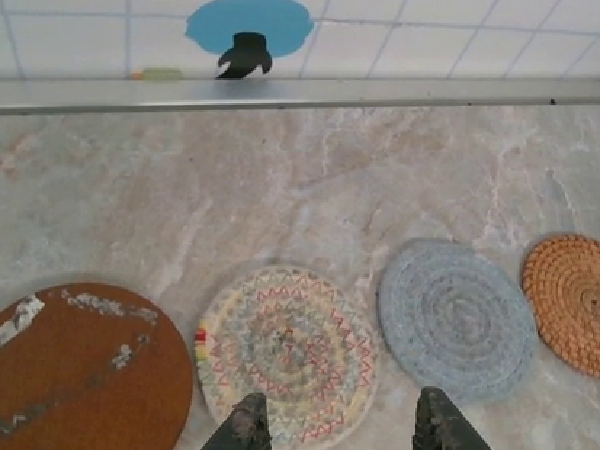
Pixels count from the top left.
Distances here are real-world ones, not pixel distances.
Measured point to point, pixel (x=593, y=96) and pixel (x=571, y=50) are 5.6 centimeters apart.
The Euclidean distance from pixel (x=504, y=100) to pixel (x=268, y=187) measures 25.2 centimeters.
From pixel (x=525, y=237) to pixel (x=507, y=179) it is 5.1 centimeters.
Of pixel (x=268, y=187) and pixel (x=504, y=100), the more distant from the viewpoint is pixel (x=504, y=100).
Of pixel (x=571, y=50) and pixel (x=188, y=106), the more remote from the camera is pixel (x=571, y=50).
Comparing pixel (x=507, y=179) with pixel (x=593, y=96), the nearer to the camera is pixel (x=507, y=179).
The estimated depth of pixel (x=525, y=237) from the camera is 40.6 centimeters.
